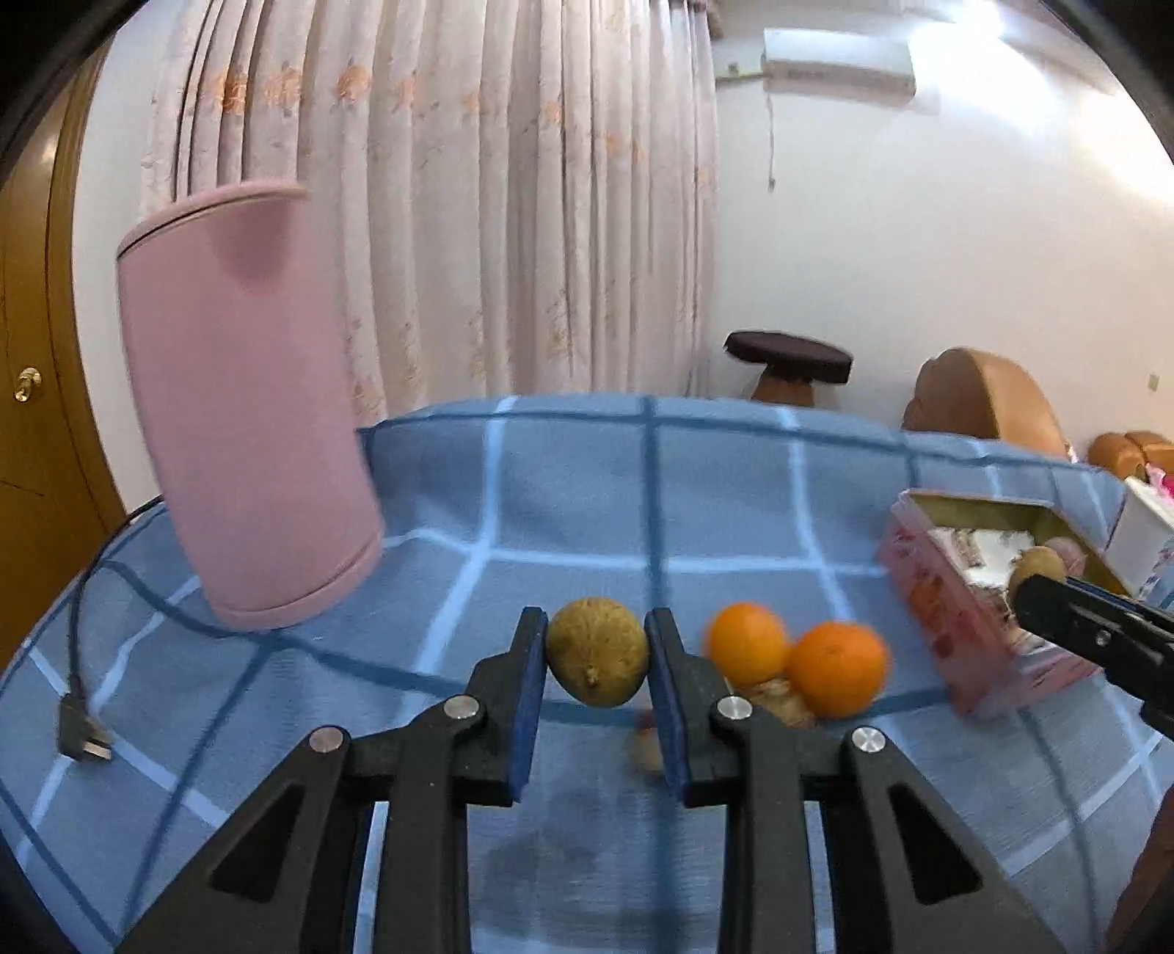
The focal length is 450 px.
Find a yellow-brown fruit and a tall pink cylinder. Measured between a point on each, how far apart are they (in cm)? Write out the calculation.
Yellow-brown fruit: at (596, 650), depth ≈ 10.3 cm
Tall pink cylinder: at (243, 412), depth ≈ 15.8 cm
Offset across the image ≈ 17.8 cm
Depth offset = 15.8 - 10.3 = 5.5 cm
Total distance = √(offset across the image² + depth offset²) = √(17.8² + 5.5²) = 18.6 cm
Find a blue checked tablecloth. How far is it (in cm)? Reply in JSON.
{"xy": [573, 500], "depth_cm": 28.5}
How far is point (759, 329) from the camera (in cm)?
227.8
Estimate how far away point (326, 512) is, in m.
0.212
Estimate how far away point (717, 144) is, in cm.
175.6
